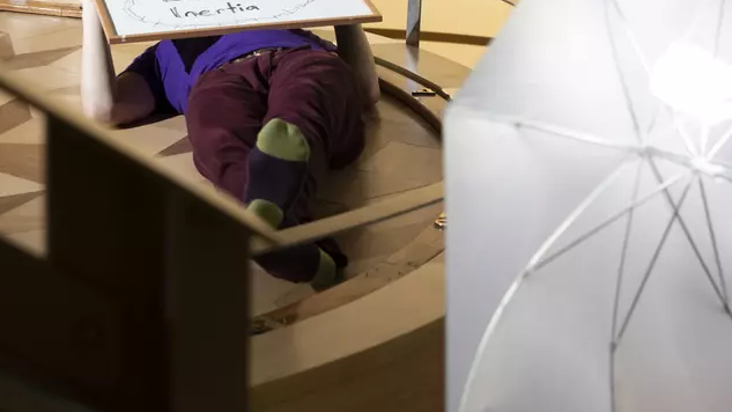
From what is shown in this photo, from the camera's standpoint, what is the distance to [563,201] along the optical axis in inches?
48.1

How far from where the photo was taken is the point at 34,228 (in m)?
3.04

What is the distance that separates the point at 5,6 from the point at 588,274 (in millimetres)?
4242

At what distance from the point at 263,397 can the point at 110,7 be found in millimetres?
1645

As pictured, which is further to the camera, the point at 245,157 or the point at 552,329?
the point at 245,157

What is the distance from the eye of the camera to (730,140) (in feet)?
3.89

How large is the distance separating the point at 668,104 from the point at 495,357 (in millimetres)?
302

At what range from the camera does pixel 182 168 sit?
11.4ft

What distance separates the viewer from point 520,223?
1.24 metres

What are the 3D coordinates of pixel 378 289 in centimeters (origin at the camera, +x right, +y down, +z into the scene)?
(3, 16, 258)

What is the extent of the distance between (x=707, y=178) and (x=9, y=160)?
8.74 feet

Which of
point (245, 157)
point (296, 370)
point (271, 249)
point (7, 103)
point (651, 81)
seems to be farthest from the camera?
point (7, 103)

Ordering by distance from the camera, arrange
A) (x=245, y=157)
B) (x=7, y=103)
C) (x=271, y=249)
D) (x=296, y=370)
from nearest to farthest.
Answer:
(x=296, y=370) < (x=271, y=249) < (x=245, y=157) < (x=7, y=103)

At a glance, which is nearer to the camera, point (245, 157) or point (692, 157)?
point (692, 157)

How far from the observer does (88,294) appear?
94 cm

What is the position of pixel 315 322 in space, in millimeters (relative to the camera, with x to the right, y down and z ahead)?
(-92, 211, 2408)

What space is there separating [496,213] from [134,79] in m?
2.81

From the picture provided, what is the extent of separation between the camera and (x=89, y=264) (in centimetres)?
95

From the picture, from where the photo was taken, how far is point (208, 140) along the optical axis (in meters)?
3.33

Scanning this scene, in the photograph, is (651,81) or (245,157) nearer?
(651,81)

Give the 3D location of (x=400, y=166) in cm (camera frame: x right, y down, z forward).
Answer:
(9, -11, 354)

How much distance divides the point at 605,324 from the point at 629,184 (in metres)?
0.15

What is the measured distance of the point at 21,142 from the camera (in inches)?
145
